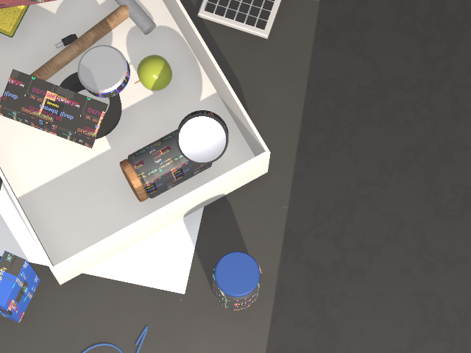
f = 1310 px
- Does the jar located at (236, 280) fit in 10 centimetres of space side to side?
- Yep.
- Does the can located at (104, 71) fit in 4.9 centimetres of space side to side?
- Nope.
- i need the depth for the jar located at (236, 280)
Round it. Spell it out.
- Two hundred seven centimetres.
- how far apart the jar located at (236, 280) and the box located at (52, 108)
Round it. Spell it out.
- Forty-one centimetres.
